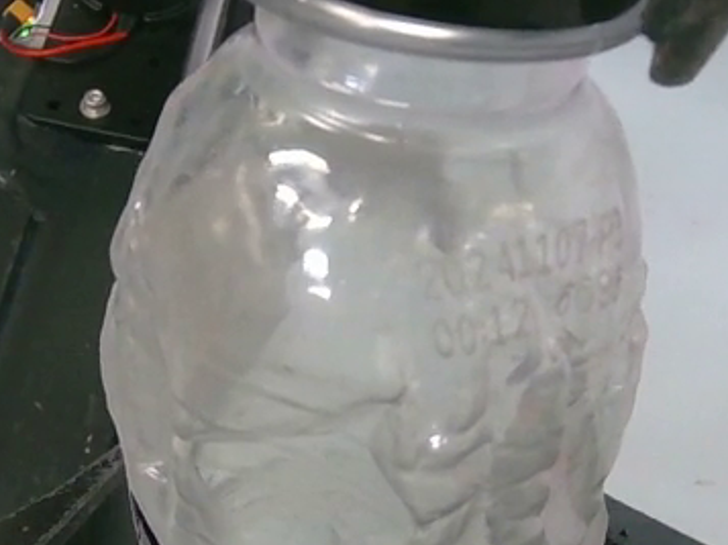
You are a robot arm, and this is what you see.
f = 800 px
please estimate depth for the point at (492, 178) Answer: Close to 6.2 centimetres.
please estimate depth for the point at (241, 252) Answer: Close to 6.4 centimetres.
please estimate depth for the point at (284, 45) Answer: Close to 6.3 centimetres.
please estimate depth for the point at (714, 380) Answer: Close to 40.0 centimetres.
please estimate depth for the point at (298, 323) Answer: Close to 6.2 centimetres.
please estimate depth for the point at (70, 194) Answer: Close to 37.2 centimetres.
